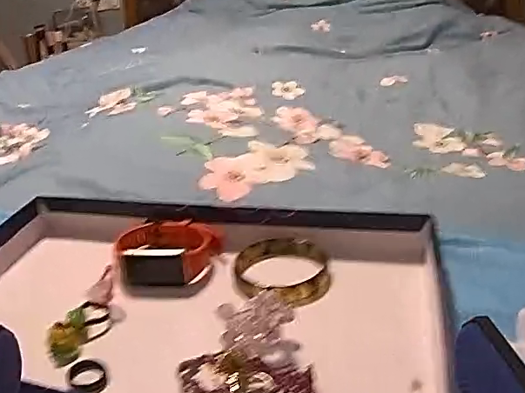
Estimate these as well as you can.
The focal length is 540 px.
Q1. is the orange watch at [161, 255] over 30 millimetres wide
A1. yes

